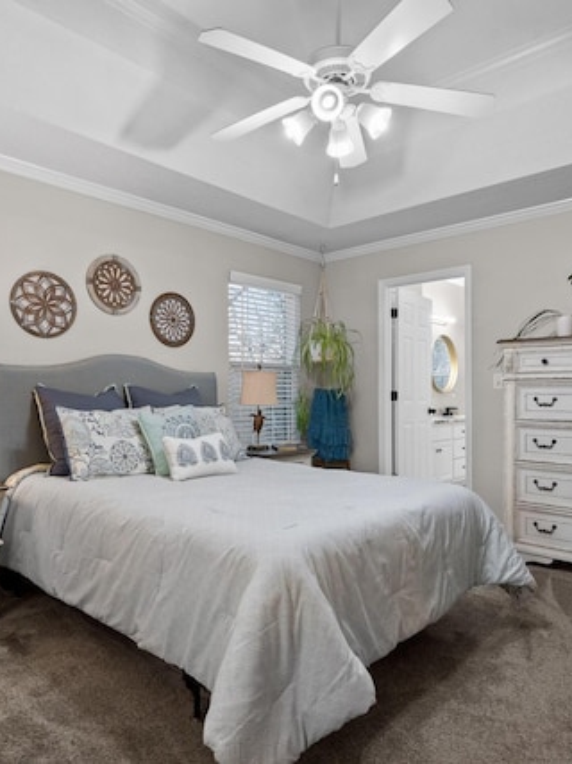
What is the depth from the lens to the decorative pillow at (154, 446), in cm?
303.9
